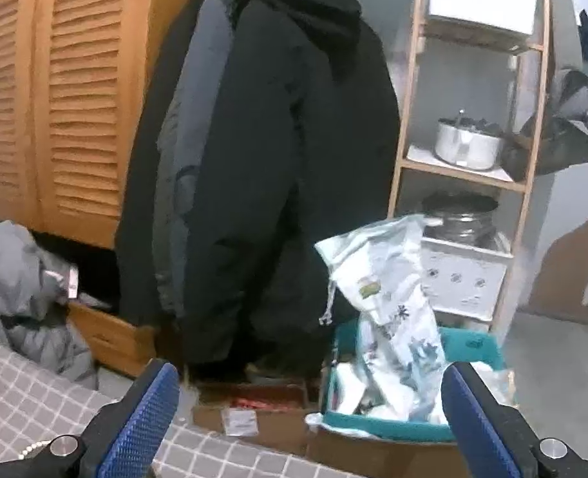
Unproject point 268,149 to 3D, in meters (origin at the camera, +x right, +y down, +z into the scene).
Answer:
(-0.042, -0.149, 0.649)

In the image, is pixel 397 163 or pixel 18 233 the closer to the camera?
pixel 397 163

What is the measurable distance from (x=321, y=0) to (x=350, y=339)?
2.194 ft

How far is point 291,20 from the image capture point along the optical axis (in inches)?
25.22

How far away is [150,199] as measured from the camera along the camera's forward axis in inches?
28.28

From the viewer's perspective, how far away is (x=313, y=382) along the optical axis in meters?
0.94

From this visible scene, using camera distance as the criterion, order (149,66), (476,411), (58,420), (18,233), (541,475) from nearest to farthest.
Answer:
(541,475), (476,411), (58,420), (149,66), (18,233)

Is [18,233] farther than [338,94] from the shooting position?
Yes

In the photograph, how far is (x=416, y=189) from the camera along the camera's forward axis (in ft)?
3.53

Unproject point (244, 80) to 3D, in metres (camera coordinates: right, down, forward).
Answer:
(-0.084, -0.266, 0.627)

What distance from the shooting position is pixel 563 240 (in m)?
1.43

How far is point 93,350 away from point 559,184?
5.942 ft

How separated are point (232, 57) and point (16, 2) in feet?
2.42

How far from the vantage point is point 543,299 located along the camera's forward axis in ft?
5.06

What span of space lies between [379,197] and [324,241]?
23.5cm

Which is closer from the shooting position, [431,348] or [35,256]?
[431,348]

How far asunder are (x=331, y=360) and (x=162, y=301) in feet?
1.18

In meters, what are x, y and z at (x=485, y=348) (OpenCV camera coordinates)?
(0.413, 0.233, 0.766)

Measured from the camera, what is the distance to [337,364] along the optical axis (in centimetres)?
74.0

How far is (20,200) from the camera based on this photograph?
0.94 m

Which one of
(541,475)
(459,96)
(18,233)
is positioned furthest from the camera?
(459,96)

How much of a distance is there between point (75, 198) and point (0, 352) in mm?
433

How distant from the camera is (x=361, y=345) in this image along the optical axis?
2.173 ft
